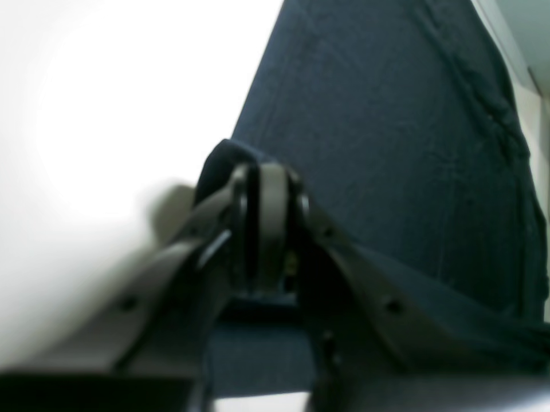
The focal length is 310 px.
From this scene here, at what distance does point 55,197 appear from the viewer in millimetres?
137

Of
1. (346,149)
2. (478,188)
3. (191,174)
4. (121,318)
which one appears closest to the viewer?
(121,318)

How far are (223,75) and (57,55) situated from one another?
8.5cm

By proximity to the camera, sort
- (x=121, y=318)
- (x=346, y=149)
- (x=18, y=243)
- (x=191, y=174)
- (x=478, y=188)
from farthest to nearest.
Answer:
1. (x=478, y=188)
2. (x=346, y=149)
3. (x=191, y=174)
4. (x=18, y=243)
5. (x=121, y=318)

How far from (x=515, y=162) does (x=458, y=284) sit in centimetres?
26.7

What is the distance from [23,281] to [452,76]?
0.438 m

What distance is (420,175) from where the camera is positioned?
32.2 centimetres

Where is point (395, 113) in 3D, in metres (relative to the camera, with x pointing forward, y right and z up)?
(0.297, 0.112, 0.087)

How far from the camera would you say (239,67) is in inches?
7.67

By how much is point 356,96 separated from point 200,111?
14.3 centimetres

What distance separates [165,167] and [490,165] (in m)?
0.450

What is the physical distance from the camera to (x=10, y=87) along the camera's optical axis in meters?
0.128

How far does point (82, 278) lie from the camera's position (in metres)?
0.141

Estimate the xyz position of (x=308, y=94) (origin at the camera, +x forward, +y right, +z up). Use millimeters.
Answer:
(226, 24, 81)

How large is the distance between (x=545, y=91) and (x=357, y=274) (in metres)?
0.757

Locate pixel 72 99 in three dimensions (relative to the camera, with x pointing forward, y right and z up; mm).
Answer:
(142, -95, 50)

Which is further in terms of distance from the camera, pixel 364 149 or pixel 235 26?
pixel 364 149

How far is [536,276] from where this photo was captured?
0.523 metres

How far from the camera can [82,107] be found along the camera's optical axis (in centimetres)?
14.4

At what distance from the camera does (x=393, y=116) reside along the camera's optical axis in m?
0.296

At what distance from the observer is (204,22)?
0.183 meters

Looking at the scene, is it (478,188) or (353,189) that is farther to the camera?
(478,188)

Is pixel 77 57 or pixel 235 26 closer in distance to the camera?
pixel 77 57
